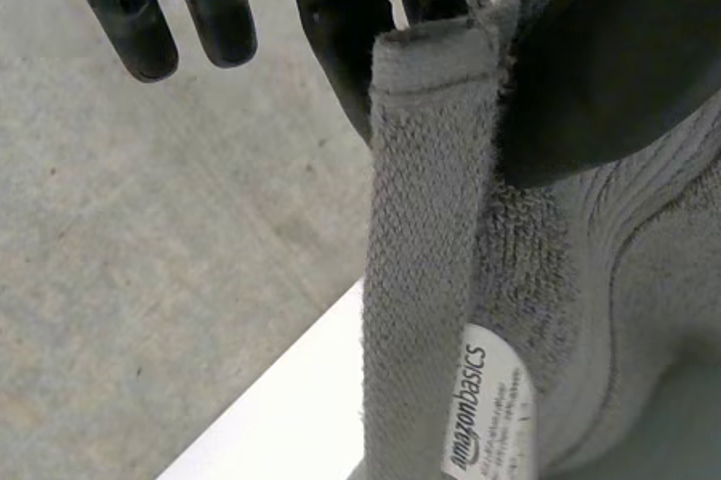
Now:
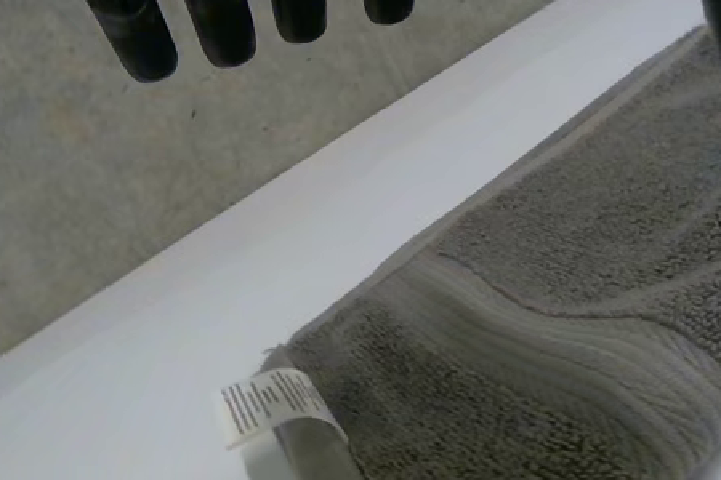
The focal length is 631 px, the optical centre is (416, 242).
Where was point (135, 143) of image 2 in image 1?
[87, 412]
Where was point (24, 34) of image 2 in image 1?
out of view
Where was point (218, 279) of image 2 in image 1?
out of view
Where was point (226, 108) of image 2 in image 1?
[169, 359]
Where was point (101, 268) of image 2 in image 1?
out of view
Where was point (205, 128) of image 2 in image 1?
[152, 383]
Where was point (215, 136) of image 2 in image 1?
[162, 388]
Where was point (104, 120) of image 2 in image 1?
[56, 398]
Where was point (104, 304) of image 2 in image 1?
out of view
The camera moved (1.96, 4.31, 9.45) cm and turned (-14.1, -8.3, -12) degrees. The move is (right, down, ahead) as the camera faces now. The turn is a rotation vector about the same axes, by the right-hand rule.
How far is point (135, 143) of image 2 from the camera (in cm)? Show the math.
In image 1: (87, 412)
Lens distortion: small
Corrected for the turn = (87, 412) rotated by (14.1, 8.3, 12) degrees = (191, 192)
Shift in x = 191 - 135 = 56 px
Pixels from centre = 191 - 416 = -225 px
Depth = (focal length * move right - pixels from centre * move ahead) / shift = (631 * 1.96 - (-225) * 9.45) / 56 = (1236.76 - (-2126.25)) / 56 = 3363.01 / 56 = 60.1 cm
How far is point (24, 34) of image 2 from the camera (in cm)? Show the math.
In image 1: out of view, so can't triangulate
Depth: about 55.6 cm
